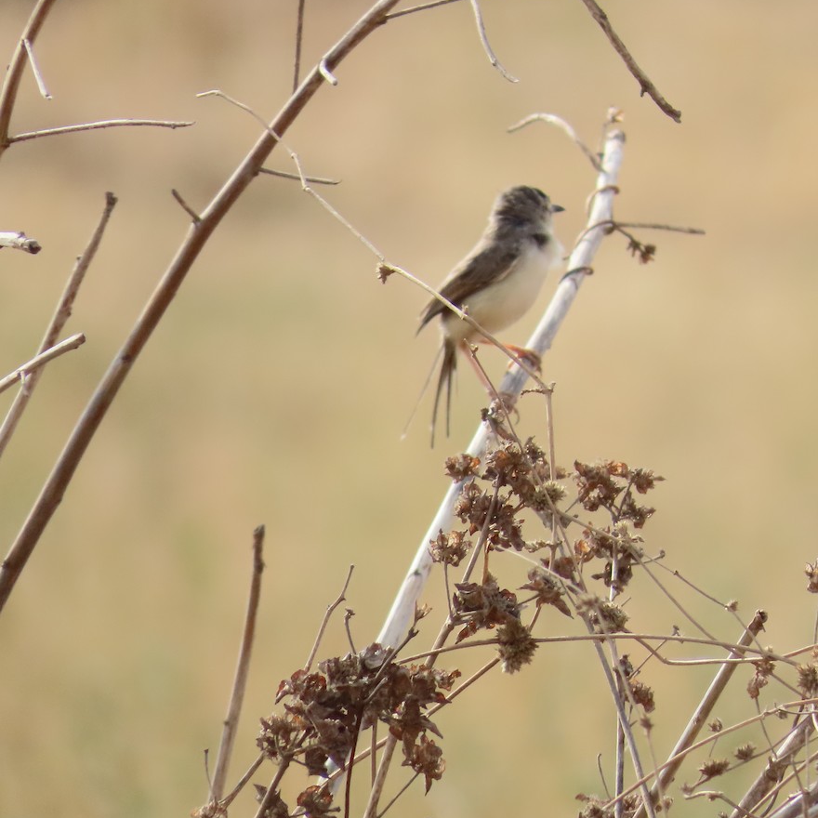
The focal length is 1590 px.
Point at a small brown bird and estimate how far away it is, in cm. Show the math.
Location: (494, 279)
Edge pixels: (431, 444), (543, 194)
Size in pixels = sqrt((543 - 431)**2 + (444 - 194)**2) = 274 px
Actual size ~ 12.2 cm
Depth = focal length * actual size / size in pixels = 1590 * 12.2 / 274 = 70.8 cm
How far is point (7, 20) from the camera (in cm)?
92.1
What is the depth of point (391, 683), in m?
0.340
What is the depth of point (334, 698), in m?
0.341
